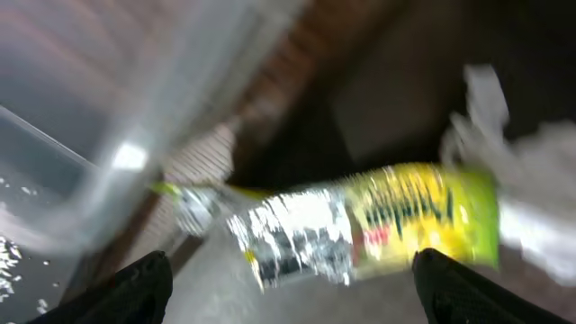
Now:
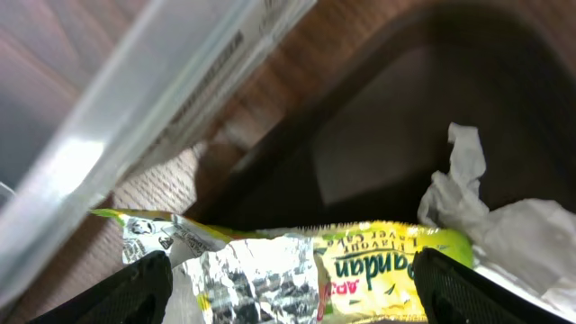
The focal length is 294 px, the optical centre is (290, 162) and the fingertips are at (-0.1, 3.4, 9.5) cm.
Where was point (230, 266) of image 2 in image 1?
[270, 223]
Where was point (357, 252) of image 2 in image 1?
[386, 204]
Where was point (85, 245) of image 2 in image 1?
[145, 215]
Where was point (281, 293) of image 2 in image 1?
[319, 248]
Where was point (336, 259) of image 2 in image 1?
[366, 211]
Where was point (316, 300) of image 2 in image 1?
[351, 251]
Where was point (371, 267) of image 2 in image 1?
[400, 217]
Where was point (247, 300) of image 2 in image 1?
[288, 255]
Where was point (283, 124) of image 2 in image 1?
[307, 89]
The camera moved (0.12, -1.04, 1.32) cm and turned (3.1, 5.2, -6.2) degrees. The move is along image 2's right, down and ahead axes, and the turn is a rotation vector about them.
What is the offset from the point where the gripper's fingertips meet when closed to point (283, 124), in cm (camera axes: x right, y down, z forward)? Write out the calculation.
Same point in image 1: (307, 89)
Lens distortion: small
Without the rotation = (307, 89) rotated by (-3.1, -5.2, 6.2) degrees = (287, 107)
Parallax in y = 107 - 124 = -17 px
Pixels from centre = 107 - 162 = -55 px
Depth = (focal length * move down - pixels from centre * move ahead) / parallax = (294 * (-1.04) - (-55) * 1.32) / (-17) = (-305.76 - (-72.6)) / (-17) = -233.16 / (-17) = 13.7 cm
Right of the camera = (x - centre x) * depth / focal length = (283 - 290) * 13.7 / 294 = -0.3 cm
Down from the camera = (y - centre y) * depth / focal length = (124 - 162) * 13.7 / 294 = -1.8 cm
From the fingertips = (right, down, depth) - fingertips = (-0.3, -1.8, 13.7) - (-0.1, 3.4, 9.5) = (-0.2, -5.2, 4.2) cm
Between the fingers? no
